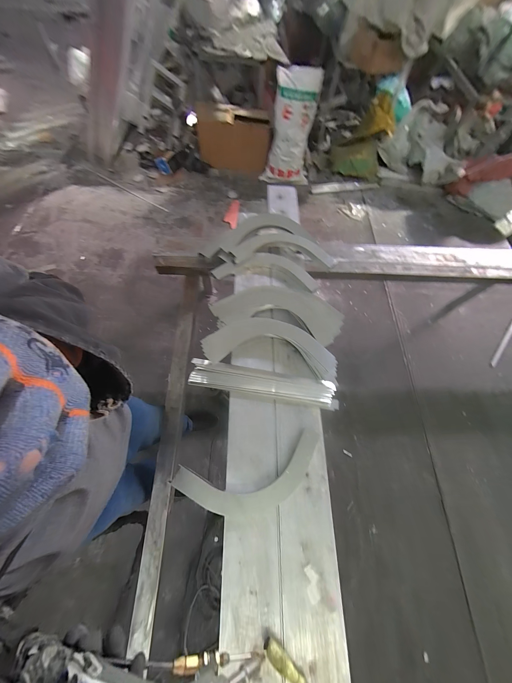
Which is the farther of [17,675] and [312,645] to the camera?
[312,645]

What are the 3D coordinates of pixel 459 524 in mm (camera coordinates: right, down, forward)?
(981, 880, 1086)

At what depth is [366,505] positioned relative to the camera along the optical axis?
3.884 feet

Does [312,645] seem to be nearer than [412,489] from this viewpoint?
Yes

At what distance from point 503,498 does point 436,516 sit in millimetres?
429

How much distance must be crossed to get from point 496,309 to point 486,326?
6.66 inches

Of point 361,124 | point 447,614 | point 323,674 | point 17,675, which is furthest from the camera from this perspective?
point 361,124

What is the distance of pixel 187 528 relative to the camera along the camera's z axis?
111.2 cm

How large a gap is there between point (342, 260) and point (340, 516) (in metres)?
1.274

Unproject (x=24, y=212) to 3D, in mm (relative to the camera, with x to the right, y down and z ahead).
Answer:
(-1849, -1033, 1801)

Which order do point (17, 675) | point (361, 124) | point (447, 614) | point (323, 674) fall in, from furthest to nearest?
point (361, 124) > point (447, 614) > point (323, 674) > point (17, 675)

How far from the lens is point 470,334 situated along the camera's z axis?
162.1 centimetres

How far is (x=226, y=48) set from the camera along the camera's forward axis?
178.5 centimetres

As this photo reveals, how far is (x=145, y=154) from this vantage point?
2045 mm

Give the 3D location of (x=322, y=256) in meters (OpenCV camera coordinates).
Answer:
(0.277, -0.353, 0.937)

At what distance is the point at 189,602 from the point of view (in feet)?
3.165

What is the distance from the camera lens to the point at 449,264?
1.098 m

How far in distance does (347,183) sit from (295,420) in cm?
231.2

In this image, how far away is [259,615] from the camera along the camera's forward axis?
54.5 centimetres

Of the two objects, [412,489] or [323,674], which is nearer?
[323,674]

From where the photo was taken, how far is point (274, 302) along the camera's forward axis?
862 mm

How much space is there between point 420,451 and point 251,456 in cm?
115.5

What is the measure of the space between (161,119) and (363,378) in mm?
2695
